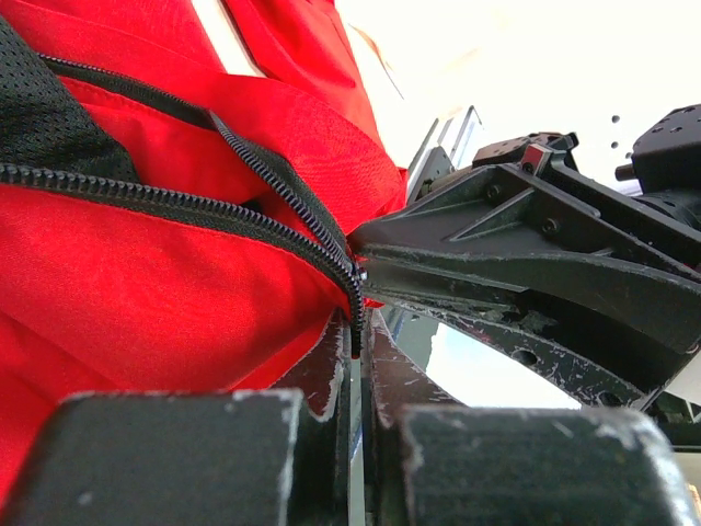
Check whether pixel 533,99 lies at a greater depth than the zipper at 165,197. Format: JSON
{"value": true}
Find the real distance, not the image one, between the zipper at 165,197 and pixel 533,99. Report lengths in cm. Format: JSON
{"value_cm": 65.4}
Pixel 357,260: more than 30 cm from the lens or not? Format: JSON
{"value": false}
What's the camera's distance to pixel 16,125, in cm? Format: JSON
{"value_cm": 14.1}
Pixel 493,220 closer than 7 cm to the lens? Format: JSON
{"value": false}
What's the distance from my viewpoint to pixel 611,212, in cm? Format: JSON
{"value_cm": 15.7}
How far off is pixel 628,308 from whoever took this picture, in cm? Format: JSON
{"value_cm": 14.0}
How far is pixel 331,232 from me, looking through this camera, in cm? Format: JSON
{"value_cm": 14.7}
